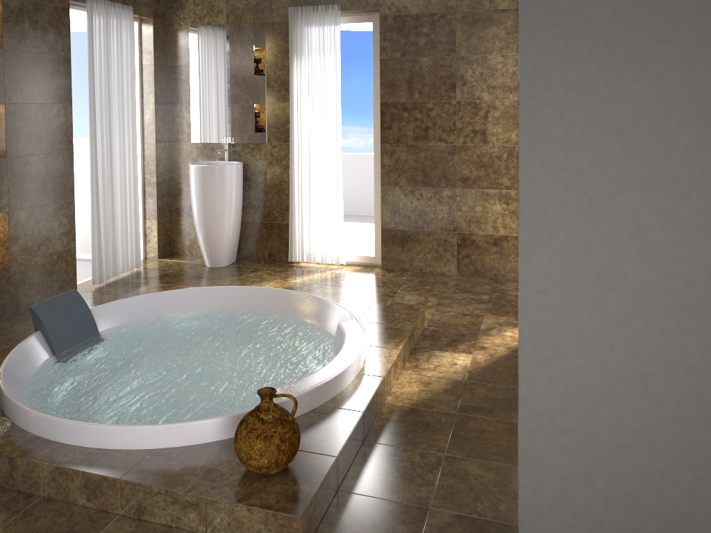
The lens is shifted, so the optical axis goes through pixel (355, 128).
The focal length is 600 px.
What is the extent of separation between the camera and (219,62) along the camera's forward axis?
17.9 feet

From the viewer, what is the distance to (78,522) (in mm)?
2008

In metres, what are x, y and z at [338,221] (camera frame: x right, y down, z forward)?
(-0.15, 0.79, 5.13)

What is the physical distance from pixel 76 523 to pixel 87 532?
0.07 metres

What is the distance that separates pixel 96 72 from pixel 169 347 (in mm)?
2391

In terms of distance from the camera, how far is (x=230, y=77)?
543 centimetres

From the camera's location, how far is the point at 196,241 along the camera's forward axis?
5616 mm

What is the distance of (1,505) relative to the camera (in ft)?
6.89

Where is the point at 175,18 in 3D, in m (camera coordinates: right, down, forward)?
(-1.68, -1.03, 5.59)

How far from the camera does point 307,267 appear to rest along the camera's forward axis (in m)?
5.18

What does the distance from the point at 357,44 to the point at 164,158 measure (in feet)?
49.2

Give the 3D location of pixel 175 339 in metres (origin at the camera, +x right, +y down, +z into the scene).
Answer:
(-1.02, 1.19, 3.39)

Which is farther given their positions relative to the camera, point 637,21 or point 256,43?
point 256,43

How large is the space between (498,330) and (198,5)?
3.79 meters

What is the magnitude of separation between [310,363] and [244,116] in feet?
9.15

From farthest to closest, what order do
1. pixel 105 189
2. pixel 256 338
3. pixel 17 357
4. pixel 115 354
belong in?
pixel 105 189 → pixel 256 338 → pixel 115 354 → pixel 17 357

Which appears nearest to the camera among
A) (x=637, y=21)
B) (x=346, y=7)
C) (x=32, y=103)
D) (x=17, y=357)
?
(x=637, y=21)

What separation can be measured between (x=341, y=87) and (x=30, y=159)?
16.1 m

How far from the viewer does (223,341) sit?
11.0 feet

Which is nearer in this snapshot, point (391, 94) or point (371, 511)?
point (371, 511)

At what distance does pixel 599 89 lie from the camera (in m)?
0.97

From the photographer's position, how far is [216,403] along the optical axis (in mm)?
2659

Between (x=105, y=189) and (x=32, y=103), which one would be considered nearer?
(x=32, y=103)
